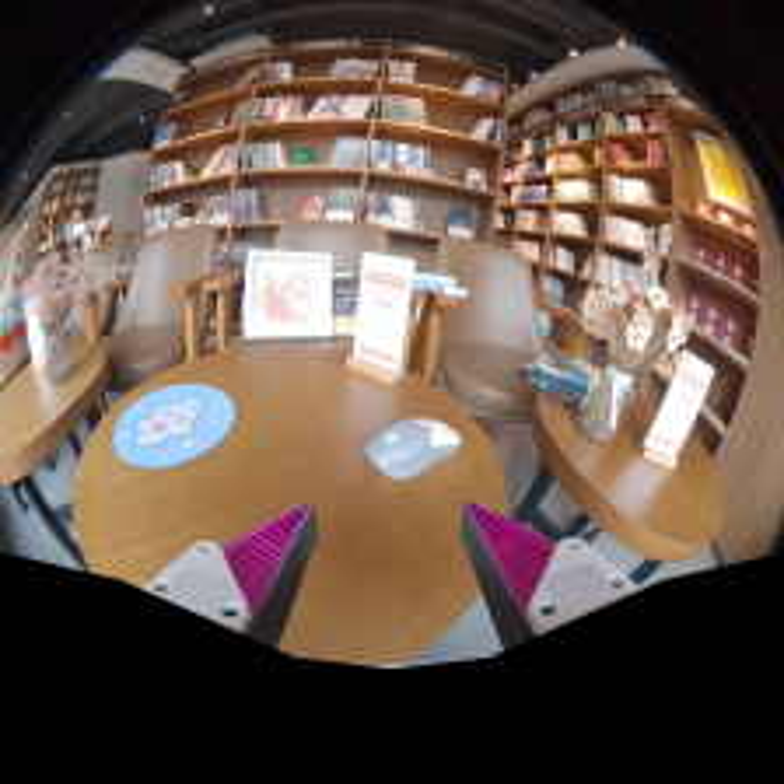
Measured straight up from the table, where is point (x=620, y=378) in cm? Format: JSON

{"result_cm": 12.6}

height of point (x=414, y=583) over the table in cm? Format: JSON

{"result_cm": 0.0}

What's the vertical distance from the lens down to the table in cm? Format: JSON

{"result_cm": 24.9}

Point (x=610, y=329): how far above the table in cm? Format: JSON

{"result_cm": 19.7}

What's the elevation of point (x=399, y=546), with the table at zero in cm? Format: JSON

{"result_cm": 0.0}

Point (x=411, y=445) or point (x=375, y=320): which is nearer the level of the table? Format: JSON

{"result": "point (x=411, y=445)"}

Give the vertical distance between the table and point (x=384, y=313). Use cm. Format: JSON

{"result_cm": 11.5}

